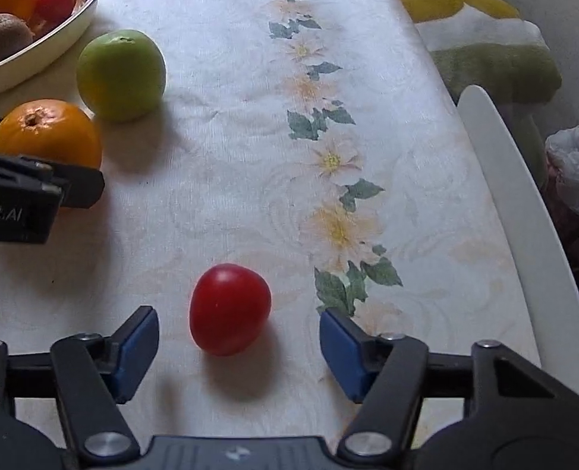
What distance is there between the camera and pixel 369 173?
21.4cm

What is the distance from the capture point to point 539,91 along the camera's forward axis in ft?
1.54

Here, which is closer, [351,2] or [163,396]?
[163,396]

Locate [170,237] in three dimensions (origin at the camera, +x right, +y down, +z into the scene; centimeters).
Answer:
(-5.3, 0.1, 19.4)

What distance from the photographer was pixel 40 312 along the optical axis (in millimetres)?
170

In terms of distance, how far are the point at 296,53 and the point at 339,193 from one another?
0.380 ft

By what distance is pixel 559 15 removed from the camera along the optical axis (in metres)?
0.63

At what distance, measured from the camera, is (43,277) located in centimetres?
17.9

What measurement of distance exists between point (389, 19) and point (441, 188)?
148 mm

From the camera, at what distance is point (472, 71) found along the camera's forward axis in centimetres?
46.1

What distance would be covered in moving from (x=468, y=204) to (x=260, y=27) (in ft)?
0.62

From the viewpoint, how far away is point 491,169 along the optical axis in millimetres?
196

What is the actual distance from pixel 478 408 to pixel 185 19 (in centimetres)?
31.3

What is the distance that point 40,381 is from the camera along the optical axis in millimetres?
79

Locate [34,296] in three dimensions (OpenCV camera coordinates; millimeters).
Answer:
(-113, 29, 173)

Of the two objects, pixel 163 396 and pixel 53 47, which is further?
pixel 53 47

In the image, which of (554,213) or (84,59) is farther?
(554,213)

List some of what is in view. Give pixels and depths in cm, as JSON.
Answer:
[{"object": "cherry tomato", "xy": [229, 309], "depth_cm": 15.4}]
